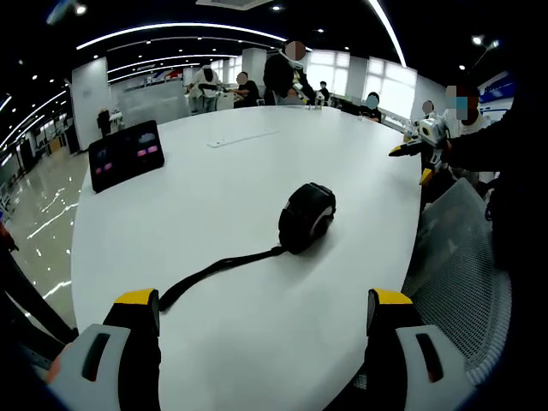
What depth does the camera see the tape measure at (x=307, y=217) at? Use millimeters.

207

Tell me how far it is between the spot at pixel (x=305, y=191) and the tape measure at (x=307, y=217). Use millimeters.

33

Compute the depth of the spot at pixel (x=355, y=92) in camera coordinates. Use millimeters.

4241

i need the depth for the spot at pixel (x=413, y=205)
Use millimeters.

375

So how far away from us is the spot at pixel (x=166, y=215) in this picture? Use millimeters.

286

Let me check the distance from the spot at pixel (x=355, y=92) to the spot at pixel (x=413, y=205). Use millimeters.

5693

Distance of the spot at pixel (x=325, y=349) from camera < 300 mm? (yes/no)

yes

